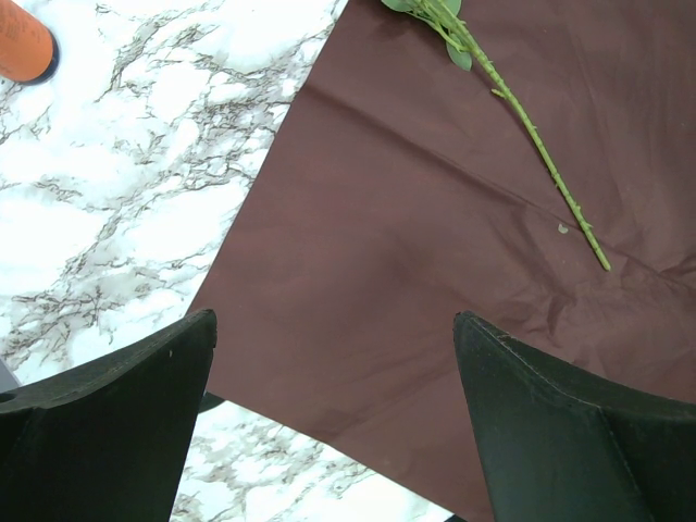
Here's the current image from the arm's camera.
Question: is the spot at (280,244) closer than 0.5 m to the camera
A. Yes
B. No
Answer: A.

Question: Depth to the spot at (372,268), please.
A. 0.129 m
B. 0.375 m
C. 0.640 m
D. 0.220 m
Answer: B.

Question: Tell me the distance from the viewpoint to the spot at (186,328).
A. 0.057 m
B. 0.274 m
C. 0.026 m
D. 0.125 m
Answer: D.

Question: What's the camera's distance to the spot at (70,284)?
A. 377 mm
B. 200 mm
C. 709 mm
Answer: A.

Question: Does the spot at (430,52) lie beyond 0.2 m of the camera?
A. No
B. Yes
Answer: B.

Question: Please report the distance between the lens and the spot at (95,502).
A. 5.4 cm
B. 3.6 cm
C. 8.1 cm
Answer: C.

